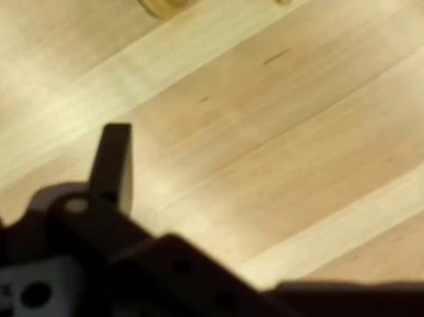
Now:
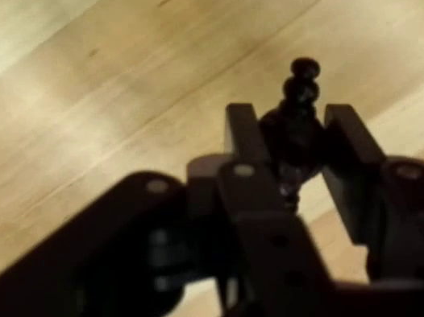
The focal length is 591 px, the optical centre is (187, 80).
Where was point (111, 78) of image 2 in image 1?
[217, 119]
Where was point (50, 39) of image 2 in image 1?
[171, 87]
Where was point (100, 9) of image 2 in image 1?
[215, 64]
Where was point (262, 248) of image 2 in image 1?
on the gripper
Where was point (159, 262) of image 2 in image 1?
on the gripper
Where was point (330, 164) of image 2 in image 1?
on the gripper
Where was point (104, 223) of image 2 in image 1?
on the gripper
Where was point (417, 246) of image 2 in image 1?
on the gripper
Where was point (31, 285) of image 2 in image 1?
on the gripper
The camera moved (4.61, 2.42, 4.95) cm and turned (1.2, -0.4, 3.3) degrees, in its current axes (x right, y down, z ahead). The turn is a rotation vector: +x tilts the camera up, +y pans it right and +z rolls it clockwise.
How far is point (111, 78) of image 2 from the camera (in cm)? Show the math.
Same point in image 1: (217, 119)
Lens distortion: small
Without the rotation = (217, 119) rotated by (-1.2, 0.4, -3.3) degrees = (224, 130)
Disparity in x = 224 − 111 = 113 px
Pixels from centre = 224 − 187 = 37 px
Depth = (focal length × move right − pixels from centre × move ahead) / disparity = (591 × 4.61 − 37 × 4.95) / 113 = (2724.51 − 183.15) / 113 = 2541.36 / 113 = 22.5 cm
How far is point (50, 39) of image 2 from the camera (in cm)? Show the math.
Same point in image 1: (171, 87)
Lens distortion: small
Without the rotation = (171, 87) rotated by (-1.2, 0.4, -3.3) degrees = (176, 100)
Disparity in x = 176 − 50 = 126 px
Pixels from centre = 176 − 187 = -11 px
Depth = (focal length × move right − pixels from centre × move ahead) / disparity = (591 × 4.61 − (-11) × 4.95) / 126 = (2724.51 − (-54.45)) / 126 = 2778.96 / 126 = 22.1 cm
